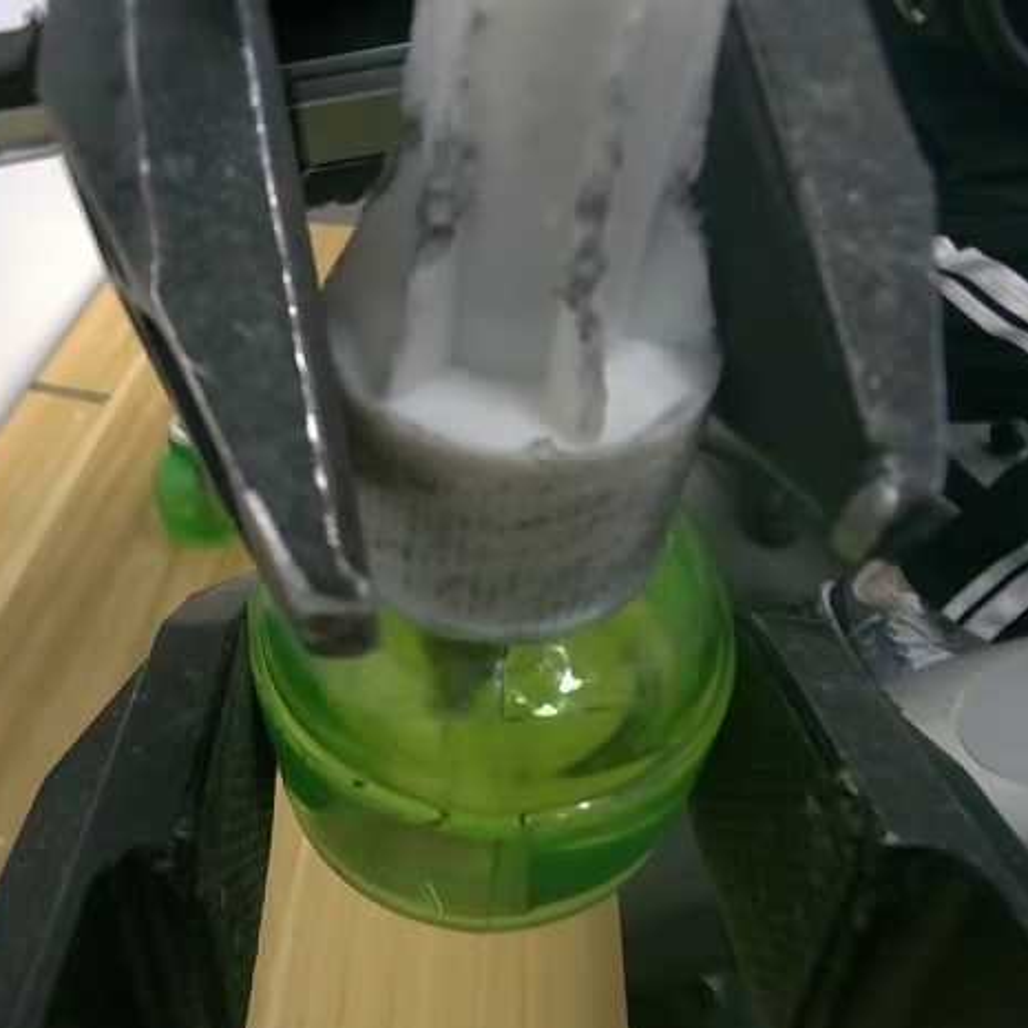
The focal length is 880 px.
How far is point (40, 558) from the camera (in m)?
0.368
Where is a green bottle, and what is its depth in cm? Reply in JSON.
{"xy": [491, 763], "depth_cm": 6.2}
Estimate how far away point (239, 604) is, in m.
0.079
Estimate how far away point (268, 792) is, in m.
0.076
